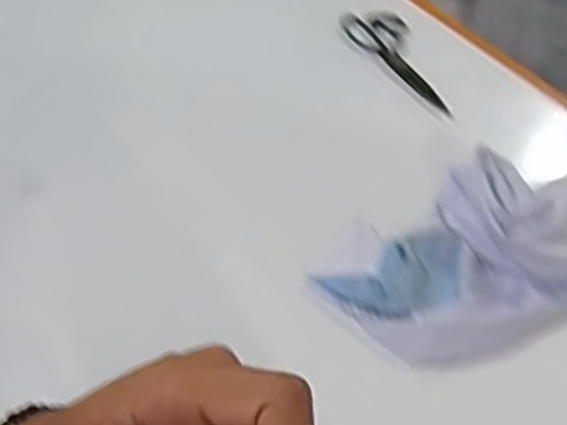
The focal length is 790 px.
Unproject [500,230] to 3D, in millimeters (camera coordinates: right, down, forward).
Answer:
(211, 18, 771)

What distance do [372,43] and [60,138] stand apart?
29.24 inches

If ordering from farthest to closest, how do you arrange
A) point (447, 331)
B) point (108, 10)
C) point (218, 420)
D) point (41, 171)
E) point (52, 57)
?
1. point (41, 171)
2. point (52, 57)
3. point (108, 10)
4. point (447, 331)
5. point (218, 420)

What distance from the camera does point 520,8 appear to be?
164.7 centimetres

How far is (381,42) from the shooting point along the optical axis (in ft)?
3.506

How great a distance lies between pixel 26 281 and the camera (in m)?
1.721

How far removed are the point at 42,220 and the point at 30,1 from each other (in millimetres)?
457

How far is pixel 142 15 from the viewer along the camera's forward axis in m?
1.367

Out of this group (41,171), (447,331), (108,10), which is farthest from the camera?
(41,171)

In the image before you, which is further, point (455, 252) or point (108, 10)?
point (108, 10)

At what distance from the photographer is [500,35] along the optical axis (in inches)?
67.04

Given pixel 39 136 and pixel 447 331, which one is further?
pixel 39 136

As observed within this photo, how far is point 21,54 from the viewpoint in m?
1.498

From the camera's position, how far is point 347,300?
796 millimetres

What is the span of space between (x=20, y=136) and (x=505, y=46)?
40.91 inches

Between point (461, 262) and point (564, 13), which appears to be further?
point (564, 13)

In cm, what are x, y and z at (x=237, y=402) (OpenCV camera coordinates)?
(-1.4, 5.7, 24.0)

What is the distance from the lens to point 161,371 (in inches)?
10.34

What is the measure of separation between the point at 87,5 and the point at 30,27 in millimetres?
168

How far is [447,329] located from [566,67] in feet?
3.529

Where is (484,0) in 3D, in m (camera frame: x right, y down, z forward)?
(0.431, -0.454, 1.693)

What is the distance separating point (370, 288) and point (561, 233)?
0.205m

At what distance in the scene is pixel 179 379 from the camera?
0.257m
